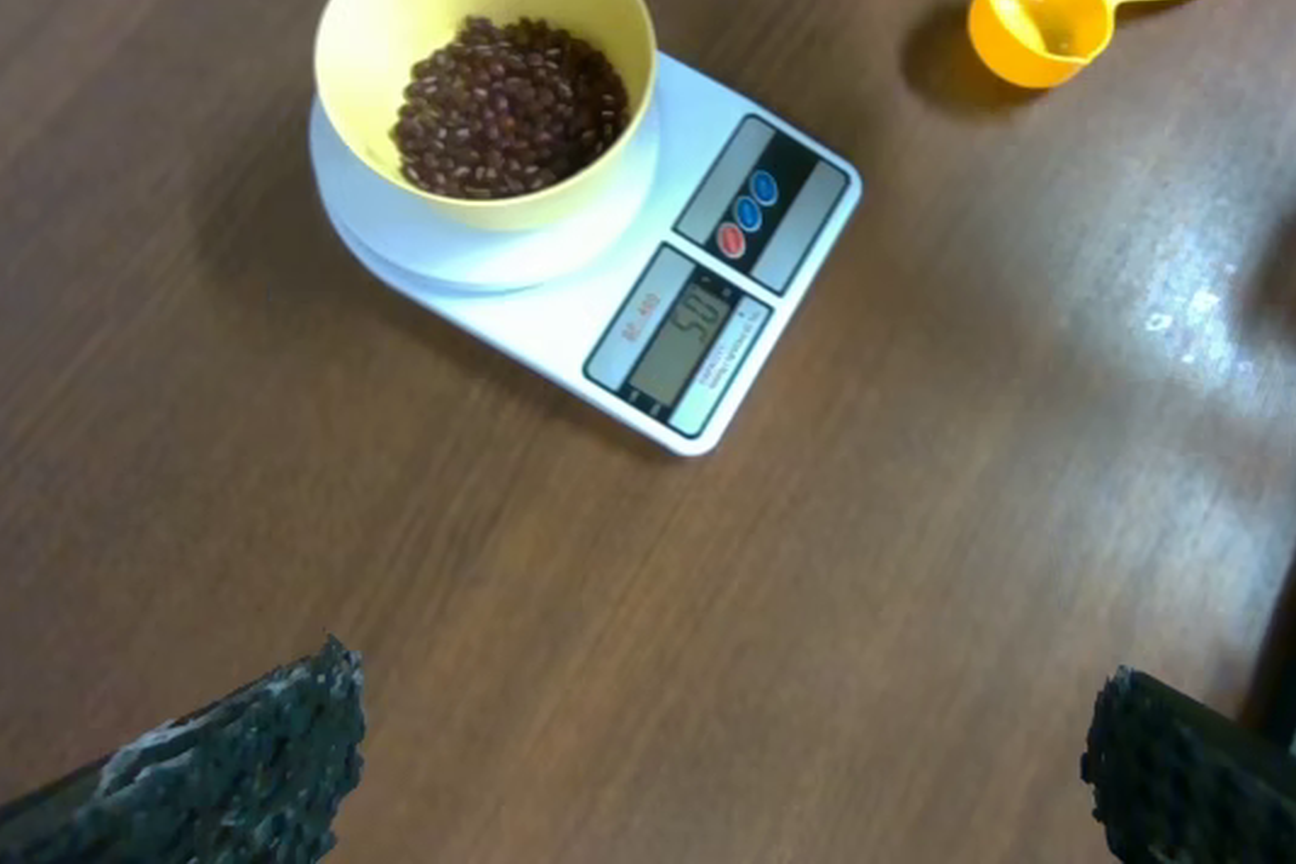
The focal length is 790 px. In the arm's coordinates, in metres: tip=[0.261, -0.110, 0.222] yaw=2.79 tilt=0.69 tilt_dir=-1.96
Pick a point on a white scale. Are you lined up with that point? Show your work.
White scale: at (637, 297)
Spot straight below the gripper: (719, 640)
Error right in the picture ≈ -0.036 m
Error up in the picture ≈ 0.139 m
Picture right, in the arm's axes = (cos(yaw), sin(yaw)) = (cos(2.79), sin(2.79)) = (-0.939, 0.344)
Picture up, in the arm's axes = (-sin(yaw), cos(yaw)) = (-0.344, -0.939)
Move = error right * picture right + error up * picture up = -0.036 * (-0.939, 0.344) + 0.139 * (-0.344, -0.939) = (-0.014, -0.143) m
New position = tip + move = (0.261, -0.110) + (-0.014, -0.143) = (0.247, -0.253) m
Distance to move = sqrt((-0.014)^2 + (-0.143)^2) = 0.144 m
Lined up (within 0.02 m)? 0.144 >= 0.02, so no
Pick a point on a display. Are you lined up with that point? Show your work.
Display: at (685, 333)
Spot straight below the gripper: (719, 640)
Error right in the picture ≈ -0.016 m
Error up in the picture ≈ 0.124 m
Picture right, in the arm's axes = (cos(yaw), sin(yaw)) = (cos(2.79), sin(2.79)) = (-0.939, 0.344)
Picture up, in the arm's axes = (-sin(yaw), cos(yaw)) = (-0.344, -0.939)
Move = error right * picture right + error up * picture up = -0.016 * (-0.939, 0.344) + 0.124 * (-0.344, -0.939) = (-0.028, -0.122) m
New position = tip + move = (0.261, -0.110) + (-0.028, -0.122) = (0.233, -0.232) m
Distance to move = sqrt((-0.028)^2 + (-0.122)^2) = 0.125 m
Lined up (within 0.02 m)? 0.125 >= 0.02, so no
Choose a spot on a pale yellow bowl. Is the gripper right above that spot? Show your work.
Pale yellow bowl: at (384, 27)
Spot straight below the gripper: (719, 640)
Error right in the picture ≈ -0.131 m
Error up in the picture ≈ 0.228 m
Picture right, in the arm's axes = (cos(yaw), sin(yaw)) = (cos(2.79), sin(2.79)) = (-0.939, 0.344)
Picture up, in the arm's axes = (-sin(yaw), cos(yaw)) = (-0.344, -0.939)
Move = error right * picture right + error up * picture up = -0.131 * (-0.939, 0.344) + 0.228 * (-0.344, -0.939) = (0.045, -0.259) m
New position = tip + move = (0.261, -0.110) + (0.045, -0.259) = (0.306, -0.369) m
Distance to move = sqrt(0.045^2 + (-0.259)^2) = 0.263 m
Lined up (within 0.02 m)? 0.263 >= 0.02, so no
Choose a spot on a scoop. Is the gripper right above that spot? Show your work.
Scoop: at (1042, 30)
Spot straight below the gripper: (719, 640)
Error right in the picture ≈ 0.152 m
Error up in the picture ≈ 0.284 m
Picture right, in the arm's axes = (cos(yaw), sin(yaw)) = (cos(2.79), sin(2.79)) = (-0.939, 0.344)
Picture up, in the arm's axes = (-sin(yaw), cos(yaw)) = (-0.344, -0.939)
Move = error right * picture right + error up * picture up = 0.152 * (-0.939, 0.344) + 0.284 * (-0.344, -0.939) = (-0.240, -0.214) m
New position = tip + move = (0.261, -0.110) + (-0.240, -0.214) = (0.021, -0.324) m
Distance to move = sqrt((-0.240)^2 + (-0.214)^2) = 0.322 m
Lined up (within 0.02 m)? 0.322 >= 0.02, so no
